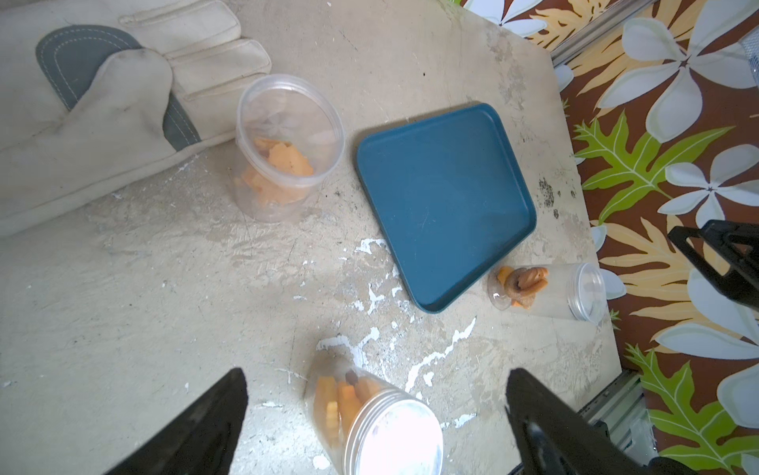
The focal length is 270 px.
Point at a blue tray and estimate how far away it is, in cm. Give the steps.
Position in the image: (438, 169)
Edge pixels: (419, 121), (481, 275)
Span in the image = √((481 − 419)² + (275 − 121)²) = 166 px
Actual span ≈ 22.4 cm
Distance from the camera = focal length × actual span / span in the image = 270 × 22.4 / 166 = 36.4 cm
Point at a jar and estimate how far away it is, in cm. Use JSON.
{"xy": [570, 295], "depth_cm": 30.2}
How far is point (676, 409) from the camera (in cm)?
54.9
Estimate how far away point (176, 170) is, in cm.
22.8
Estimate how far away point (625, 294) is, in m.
0.61
